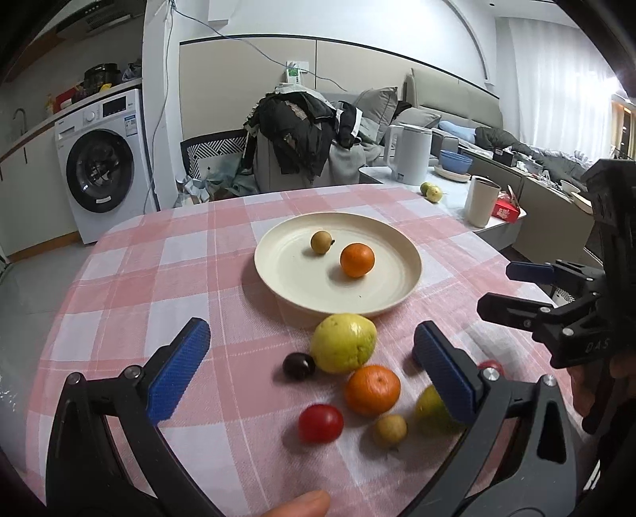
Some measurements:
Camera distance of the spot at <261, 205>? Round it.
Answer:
51 cm.
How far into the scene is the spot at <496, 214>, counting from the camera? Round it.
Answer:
76 cm.
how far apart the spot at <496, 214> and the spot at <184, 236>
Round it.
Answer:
104 cm.
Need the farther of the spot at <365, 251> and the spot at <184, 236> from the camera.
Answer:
The spot at <184, 236>.
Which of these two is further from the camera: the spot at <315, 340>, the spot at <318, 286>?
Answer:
The spot at <318, 286>.
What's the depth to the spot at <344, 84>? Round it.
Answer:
214 cm.
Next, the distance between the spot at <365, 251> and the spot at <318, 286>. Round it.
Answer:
7 cm.
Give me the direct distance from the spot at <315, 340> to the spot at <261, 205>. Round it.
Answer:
37 cm.
